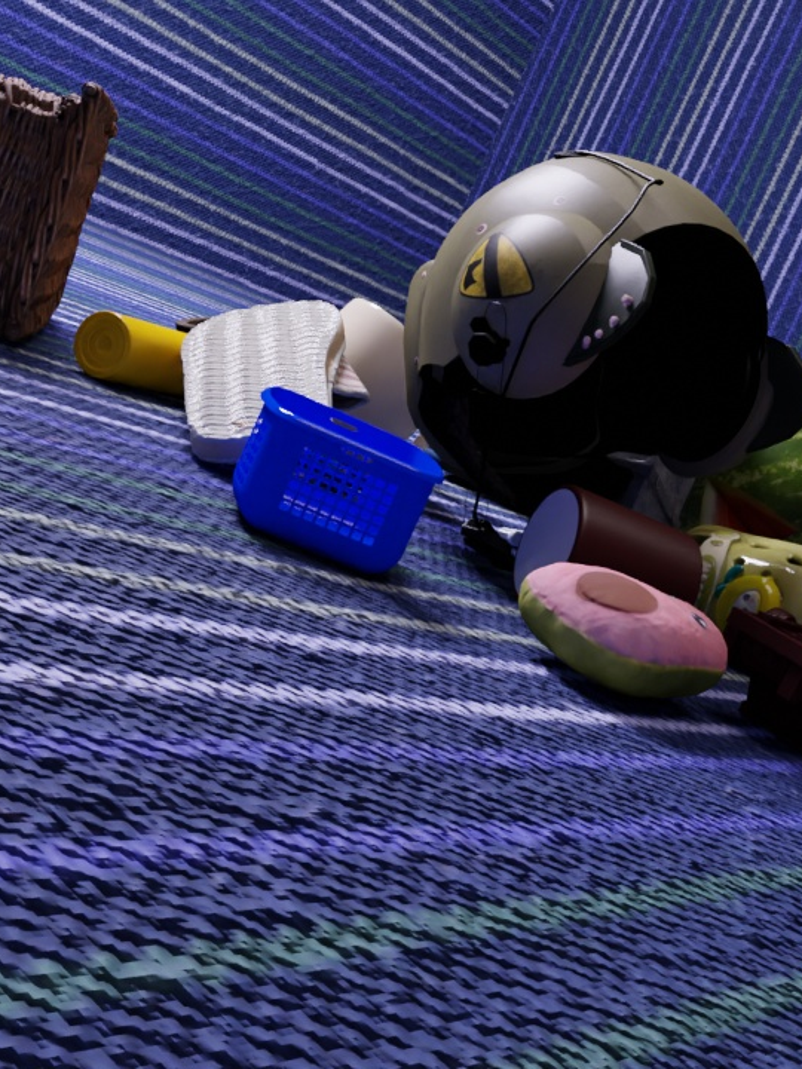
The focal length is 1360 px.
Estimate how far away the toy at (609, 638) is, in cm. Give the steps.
Endpoints: (518, 588), (722, 677)
True span ≈ 10.8 cm
Span in the image = √((722 - 518)² + (677 - 588)²) = 223 px
Distance from the camera = focal length · true span / span in the image = 1360 · 10.8 / 223 = 65.9 cm
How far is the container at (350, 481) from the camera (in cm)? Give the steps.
Endpoints: (244, 446), (418, 521)
True span ≈ 9.4 cm
Span in the image = √((418 - 244)² + (521 - 446)²) = 189 px
Distance from the camera = focal length · true span / span in the image = 1360 · 9.4 / 189 = 67.6 cm
